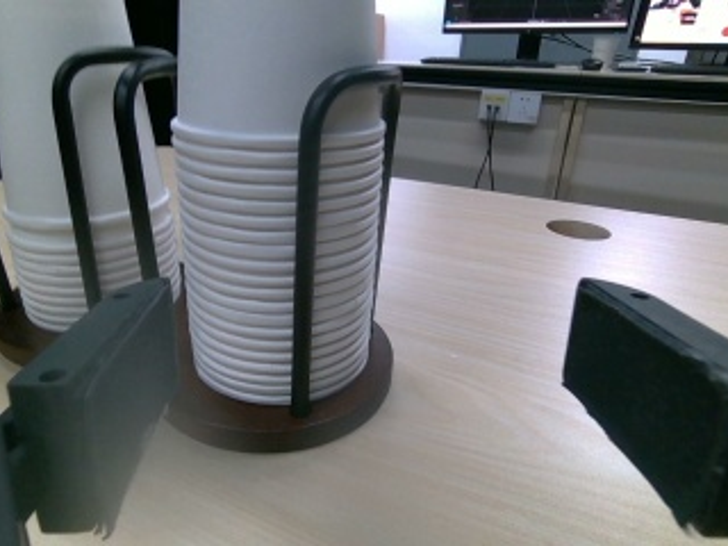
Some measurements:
What's the distance to point 447,71 from the camera position? Roughly 151.2 centimetres
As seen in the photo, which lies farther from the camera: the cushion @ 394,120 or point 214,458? I can't find the cushion in this picture.
